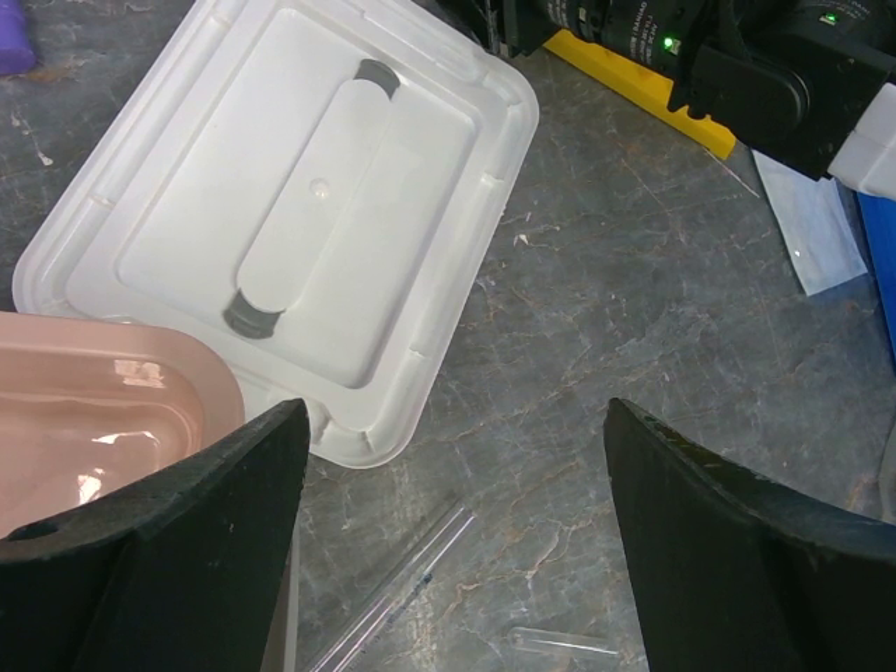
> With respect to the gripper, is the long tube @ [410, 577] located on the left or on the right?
That's left.
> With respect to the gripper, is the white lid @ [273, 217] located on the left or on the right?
That's left.
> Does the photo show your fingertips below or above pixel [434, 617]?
In the photo, the fingertips are above pixel [434, 617].
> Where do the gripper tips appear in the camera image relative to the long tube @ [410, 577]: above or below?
In the camera image, the gripper tips are above the long tube @ [410, 577].
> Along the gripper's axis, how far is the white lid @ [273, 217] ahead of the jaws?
20.1 centimetres.
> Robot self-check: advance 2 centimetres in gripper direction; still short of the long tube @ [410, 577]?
yes
